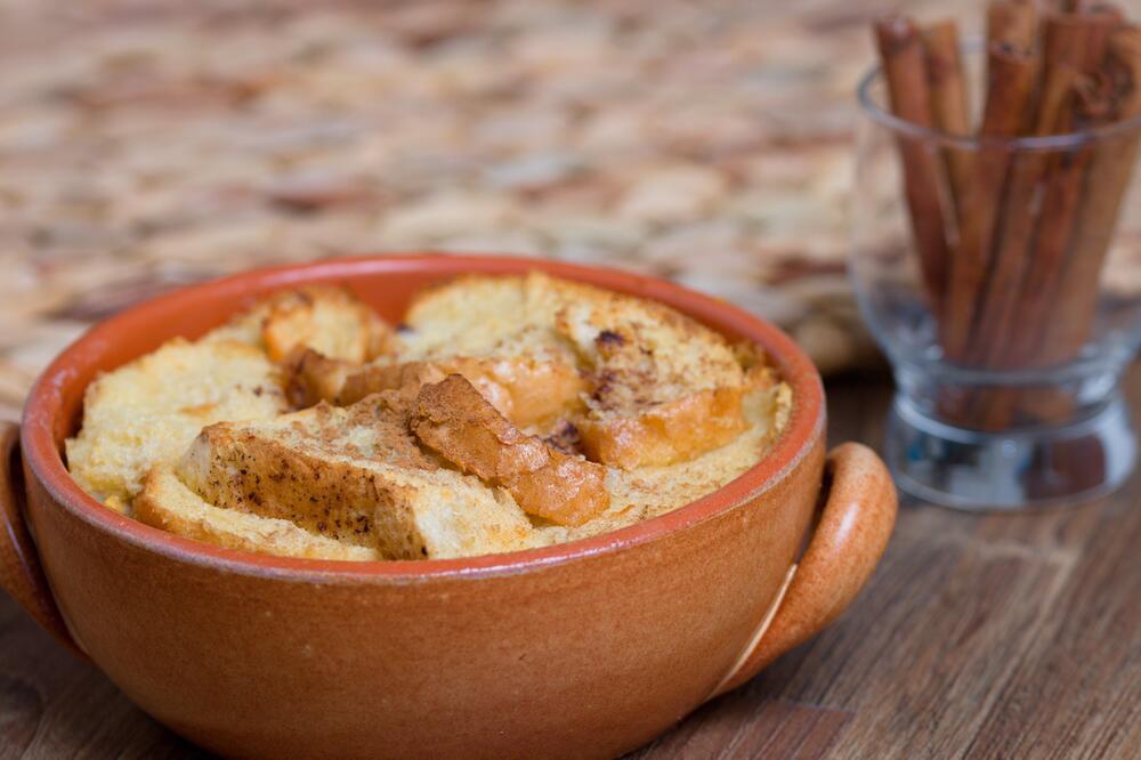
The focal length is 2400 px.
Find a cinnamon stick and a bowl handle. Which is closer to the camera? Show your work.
Cinnamon stick: pixel (1061, 174), depth ≈ 50.1 cm
Bowl handle: pixel (827, 559), depth ≈ 42.6 cm
Depths: 42.6 < 50.1
Closer: bowl handle
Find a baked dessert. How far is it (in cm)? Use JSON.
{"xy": [426, 421], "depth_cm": 40.7}
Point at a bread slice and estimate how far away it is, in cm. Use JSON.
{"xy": [354, 483], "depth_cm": 39.2}
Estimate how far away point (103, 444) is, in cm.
42.1
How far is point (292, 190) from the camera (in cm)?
64.8
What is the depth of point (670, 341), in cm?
45.2
